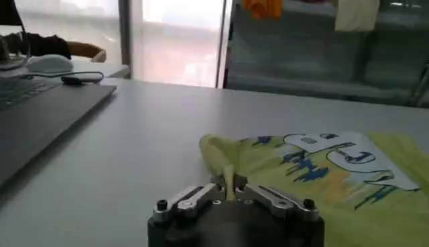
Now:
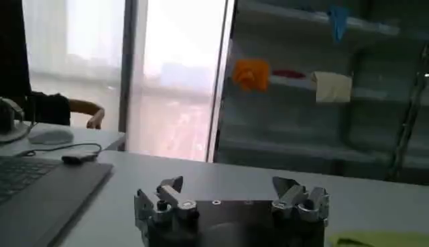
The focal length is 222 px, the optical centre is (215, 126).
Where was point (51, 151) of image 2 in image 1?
[51, 77]
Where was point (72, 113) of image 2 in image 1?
[72, 56]
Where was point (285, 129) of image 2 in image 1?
[298, 67]
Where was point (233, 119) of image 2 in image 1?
[242, 57]
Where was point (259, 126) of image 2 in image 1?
[270, 64]
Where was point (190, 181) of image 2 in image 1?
[199, 102]
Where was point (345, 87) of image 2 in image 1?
[371, 11]
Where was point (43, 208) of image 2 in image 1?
[44, 116]
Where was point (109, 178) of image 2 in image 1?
[113, 100]
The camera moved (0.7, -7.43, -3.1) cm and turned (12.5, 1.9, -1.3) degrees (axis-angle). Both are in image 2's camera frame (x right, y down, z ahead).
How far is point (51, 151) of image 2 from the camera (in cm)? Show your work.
In image 1: (51, 77)
Lens distortion: small
With the camera's turn undone = (51, 77) rotated by (-12.5, -1.9, 1.3) degrees = (44, 122)
Disparity in y = 122 - 151 = -29 px
Pixels from centre = 122 - 126 = -4 px
Depth = (focal length * move down - pixels from centre * move ahead) / disparity = (222 * (-7.43) - (-4) * (-3.1)) / (-29) = (-1649.46 - 12.4) / (-29) = -1661.86 / (-29) = 57.3 cm
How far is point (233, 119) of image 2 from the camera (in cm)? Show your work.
In image 1: (242, 57)
Lens distortion: small
With the camera's turn undone = (242, 57) rotated by (-12.5, -1.9, 1.3) degrees = (235, 108)
Disparity in y = 108 - 119 = -11 px
Pixels from centre = 108 - 126 = -18 px
Depth = (focal length * move down - pixels from centre * move ahead) / disparity = (222 * (-7.43) - (-18) * (-3.1)) / (-11) = (-1649.46 - 55.8) / (-11) = -1705.26 / (-11) = 155.0 cm
